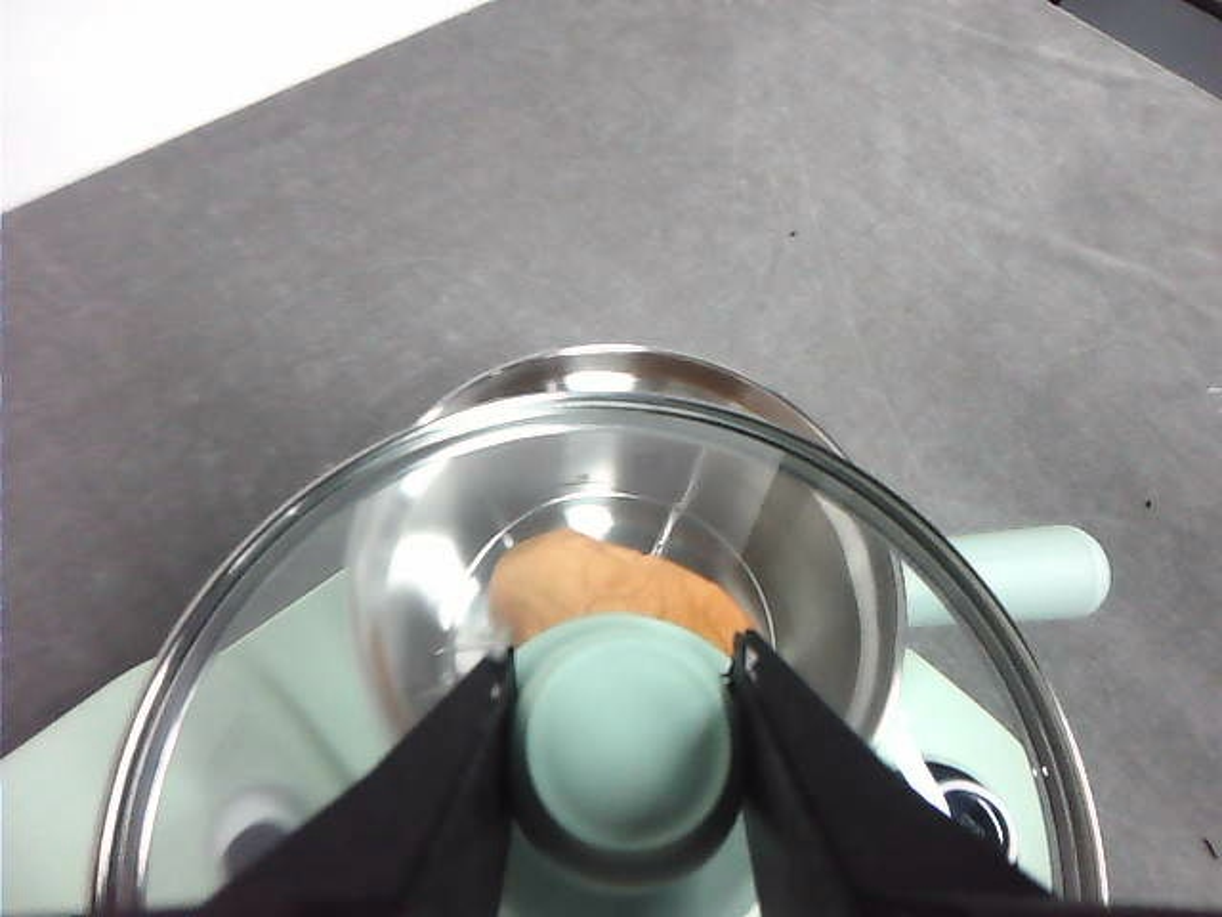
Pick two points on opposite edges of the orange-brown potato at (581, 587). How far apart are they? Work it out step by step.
Actual size ≈ 5.4 cm
Edge pixels: (489, 584), (728, 593)
Size in the image = √((728 − 489)² + (593 − 584)²) = 239 px
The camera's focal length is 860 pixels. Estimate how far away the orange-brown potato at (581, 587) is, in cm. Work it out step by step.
Distance from the camera = focal length × actual size ÷ size in the image = 860 × 5.4 ÷ 239 = 19.4 cm
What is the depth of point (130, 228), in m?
0.469
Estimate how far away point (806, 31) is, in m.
0.643
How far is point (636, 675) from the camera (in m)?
0.103
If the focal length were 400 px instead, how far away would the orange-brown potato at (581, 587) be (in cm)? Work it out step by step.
Distance from the camera = focal length × actual size ÷ size in the image = 400 × 5.4 ÷ 239 = 9.0 cm
